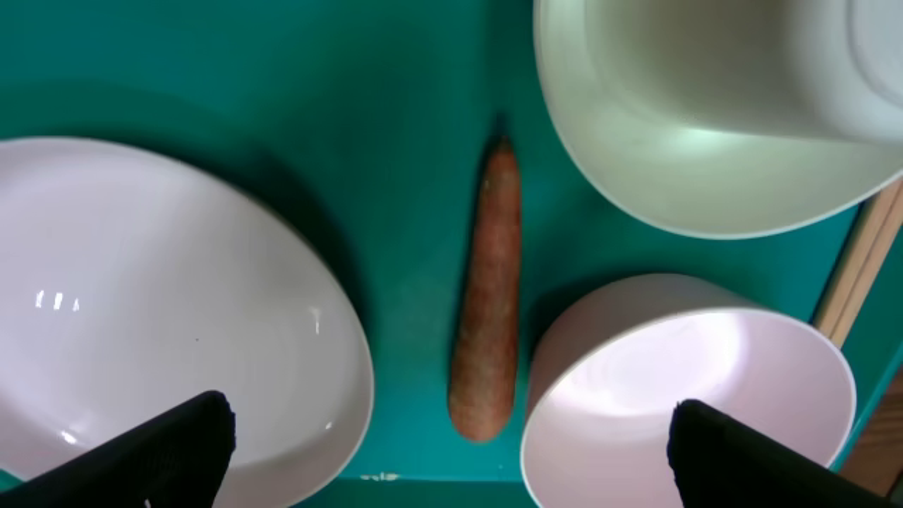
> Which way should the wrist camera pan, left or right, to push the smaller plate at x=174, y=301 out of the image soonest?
right
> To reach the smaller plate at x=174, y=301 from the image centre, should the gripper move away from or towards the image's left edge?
towards
